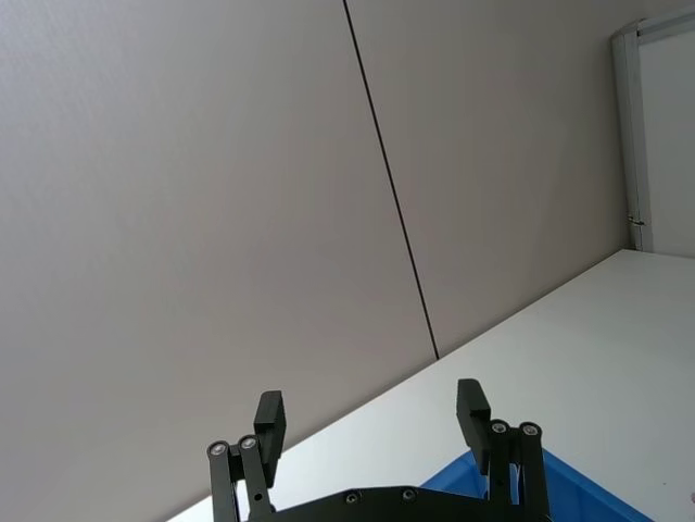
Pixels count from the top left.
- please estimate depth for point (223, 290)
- That's 47 cm.
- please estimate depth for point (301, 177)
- That's 49 cm.
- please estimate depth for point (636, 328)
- That's 54 cm.
